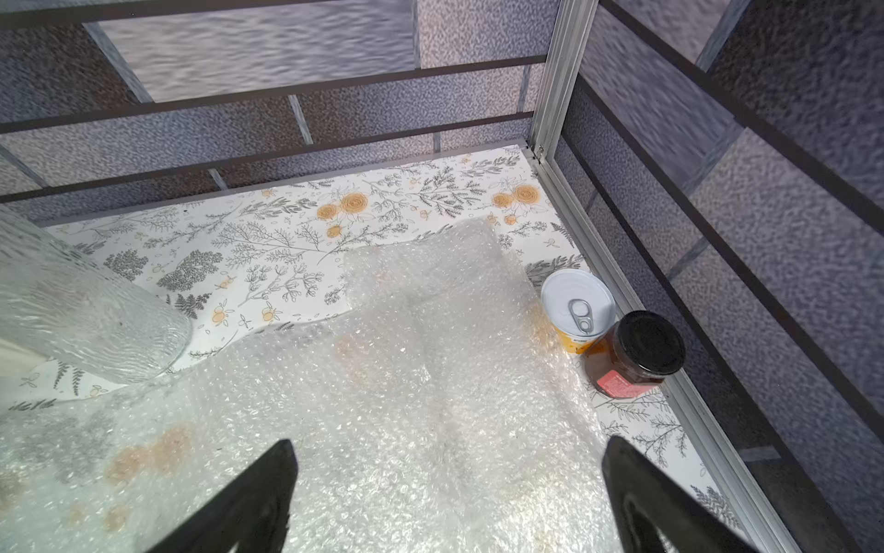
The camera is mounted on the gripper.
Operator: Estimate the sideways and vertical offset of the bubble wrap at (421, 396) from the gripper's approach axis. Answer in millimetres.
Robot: Left by 26 millimetres; down by 148 millimetres
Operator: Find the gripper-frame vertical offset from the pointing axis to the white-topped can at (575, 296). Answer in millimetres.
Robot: Down by 72 millimetres
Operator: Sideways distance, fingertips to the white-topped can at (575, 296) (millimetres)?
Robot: Right by 134 millimetres
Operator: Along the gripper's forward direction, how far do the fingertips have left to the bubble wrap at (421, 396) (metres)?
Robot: 0.165 metres
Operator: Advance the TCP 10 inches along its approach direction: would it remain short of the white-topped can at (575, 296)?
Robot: Nope
